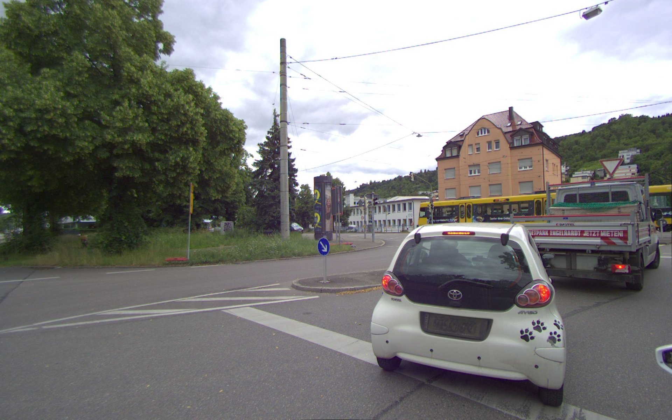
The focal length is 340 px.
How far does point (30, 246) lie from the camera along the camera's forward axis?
830 inches

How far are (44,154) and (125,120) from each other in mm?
3886

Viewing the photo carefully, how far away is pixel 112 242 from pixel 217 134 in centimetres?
709

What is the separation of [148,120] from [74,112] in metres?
2.64

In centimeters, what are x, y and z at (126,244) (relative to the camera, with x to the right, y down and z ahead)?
(-1021, 146, 1663)

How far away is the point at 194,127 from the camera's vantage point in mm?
15381

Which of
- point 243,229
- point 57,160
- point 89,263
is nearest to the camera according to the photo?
point 89,263

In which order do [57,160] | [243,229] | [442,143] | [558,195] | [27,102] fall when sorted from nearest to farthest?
[558,195]
[27,102]
[57,160]
[243,229]
[442,143]

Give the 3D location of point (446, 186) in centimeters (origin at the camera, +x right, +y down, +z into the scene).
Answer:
(1773, -410, 5682)

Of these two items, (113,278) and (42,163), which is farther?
(42,163)

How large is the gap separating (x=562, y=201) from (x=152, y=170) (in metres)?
16.1

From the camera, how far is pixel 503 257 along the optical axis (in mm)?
2916

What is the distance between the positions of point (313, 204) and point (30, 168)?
1651cm

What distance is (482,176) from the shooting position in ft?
172

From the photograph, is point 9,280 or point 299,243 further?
point 299,243

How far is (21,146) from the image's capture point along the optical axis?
15.0m

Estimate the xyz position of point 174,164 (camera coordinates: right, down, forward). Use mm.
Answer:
(-7363, -2072, 15486)

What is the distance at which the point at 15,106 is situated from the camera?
1259 cm

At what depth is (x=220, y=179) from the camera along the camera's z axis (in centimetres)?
1933

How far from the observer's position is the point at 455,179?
182 ft

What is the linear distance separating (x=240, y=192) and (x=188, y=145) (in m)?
23.2

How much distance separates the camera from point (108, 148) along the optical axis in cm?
1691

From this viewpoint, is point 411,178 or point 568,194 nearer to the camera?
point 568,194
